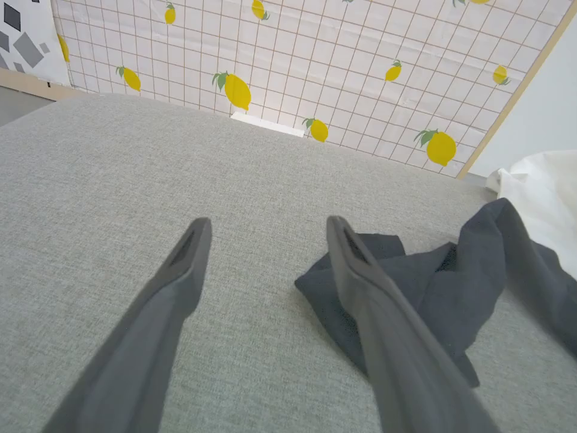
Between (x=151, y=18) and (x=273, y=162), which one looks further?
(x=151, y=18)

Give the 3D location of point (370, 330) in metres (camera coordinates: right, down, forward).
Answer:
(0.020, 0.028, 0.076)

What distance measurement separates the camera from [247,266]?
0.625 ft

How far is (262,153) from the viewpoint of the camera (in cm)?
30.7

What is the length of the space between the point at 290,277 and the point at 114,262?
0.111 metres

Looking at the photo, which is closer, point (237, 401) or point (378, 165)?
point (237, 401)

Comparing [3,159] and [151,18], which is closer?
[3,159]

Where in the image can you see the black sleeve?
(415,282)

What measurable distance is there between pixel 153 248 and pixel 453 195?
305 mm

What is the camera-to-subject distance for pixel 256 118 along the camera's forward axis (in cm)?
86.2

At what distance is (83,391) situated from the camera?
51mm

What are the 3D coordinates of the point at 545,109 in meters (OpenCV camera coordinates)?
(0.767, -0.319, 0.914)

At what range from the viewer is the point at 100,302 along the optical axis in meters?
0.152

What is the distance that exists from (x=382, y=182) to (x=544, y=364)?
0.615 ft

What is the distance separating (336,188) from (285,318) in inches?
5.79

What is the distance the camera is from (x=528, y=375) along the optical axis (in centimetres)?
18.2

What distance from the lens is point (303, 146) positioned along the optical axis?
13.74 inches

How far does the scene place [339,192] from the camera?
277mm

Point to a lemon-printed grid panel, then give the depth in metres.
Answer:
[330,72], 0.759 metres
